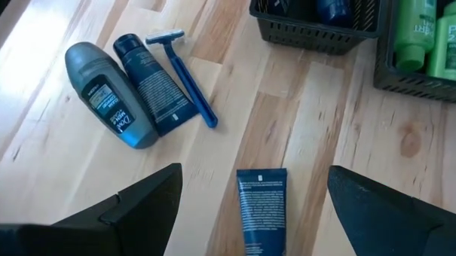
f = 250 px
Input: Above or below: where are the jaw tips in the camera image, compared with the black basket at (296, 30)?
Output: below
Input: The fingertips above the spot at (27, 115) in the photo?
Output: no
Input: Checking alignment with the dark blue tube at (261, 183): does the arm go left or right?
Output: right
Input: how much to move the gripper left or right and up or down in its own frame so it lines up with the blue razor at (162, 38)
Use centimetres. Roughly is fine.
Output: left: 8 centimetres and up: 7 centimetres
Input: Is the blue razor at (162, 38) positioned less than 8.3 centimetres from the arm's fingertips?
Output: no
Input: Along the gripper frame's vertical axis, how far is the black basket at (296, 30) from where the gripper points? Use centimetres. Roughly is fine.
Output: up: 7 centimetres
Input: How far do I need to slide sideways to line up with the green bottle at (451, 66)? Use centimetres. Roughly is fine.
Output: right: 19 centimetres
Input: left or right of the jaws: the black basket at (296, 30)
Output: right
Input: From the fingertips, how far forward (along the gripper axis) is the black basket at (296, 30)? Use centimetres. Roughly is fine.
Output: 14 centimetres
